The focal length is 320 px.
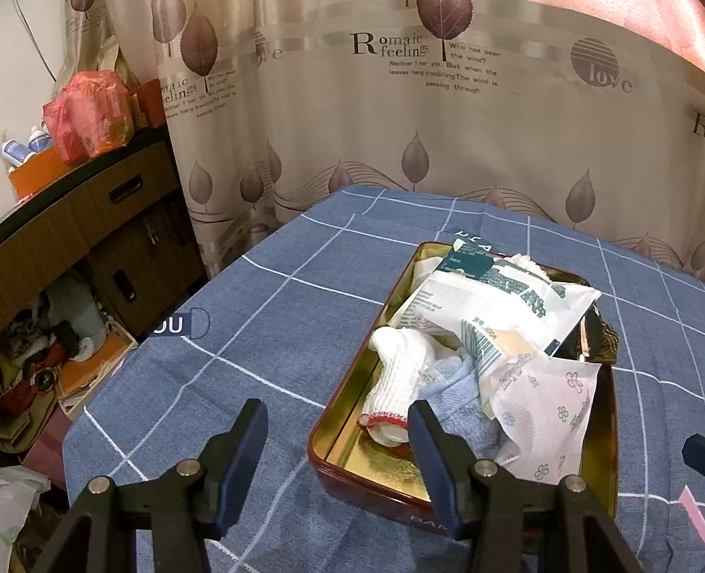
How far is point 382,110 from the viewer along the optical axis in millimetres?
466

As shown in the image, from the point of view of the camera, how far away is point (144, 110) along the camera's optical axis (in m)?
0.561

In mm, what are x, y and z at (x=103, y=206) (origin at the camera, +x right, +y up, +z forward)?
(-525, 189, 519)

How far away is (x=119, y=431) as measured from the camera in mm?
191

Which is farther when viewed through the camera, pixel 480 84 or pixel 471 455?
pixel 480 84

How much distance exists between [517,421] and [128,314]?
2.776ft

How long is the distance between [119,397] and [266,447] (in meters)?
0.153

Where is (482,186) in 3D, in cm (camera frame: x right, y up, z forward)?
(21.0, 16.5, 47.1)

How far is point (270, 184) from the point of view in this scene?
686mm

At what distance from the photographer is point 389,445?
0.578ft

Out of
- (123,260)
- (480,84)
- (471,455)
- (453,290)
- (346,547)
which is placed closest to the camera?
(471,455)

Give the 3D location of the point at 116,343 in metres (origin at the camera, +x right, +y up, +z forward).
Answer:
(-0.628, -0.137, 0.676)

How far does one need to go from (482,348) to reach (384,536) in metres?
0.118

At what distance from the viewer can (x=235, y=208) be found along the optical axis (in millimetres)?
662

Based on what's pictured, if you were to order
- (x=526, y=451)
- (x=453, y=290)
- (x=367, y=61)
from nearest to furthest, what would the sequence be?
(x=526, y=451), (x=453, y=290), (x=367, y=61)

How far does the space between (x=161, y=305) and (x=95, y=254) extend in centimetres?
24.7

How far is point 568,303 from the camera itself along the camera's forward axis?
0.146 meters

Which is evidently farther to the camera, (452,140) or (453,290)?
(452,140)

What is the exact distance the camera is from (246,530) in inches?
5.55

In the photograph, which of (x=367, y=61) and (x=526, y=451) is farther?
(x=367, y=61)

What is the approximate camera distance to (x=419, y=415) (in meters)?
0.103

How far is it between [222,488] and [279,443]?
0.143m

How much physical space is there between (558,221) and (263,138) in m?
0.530
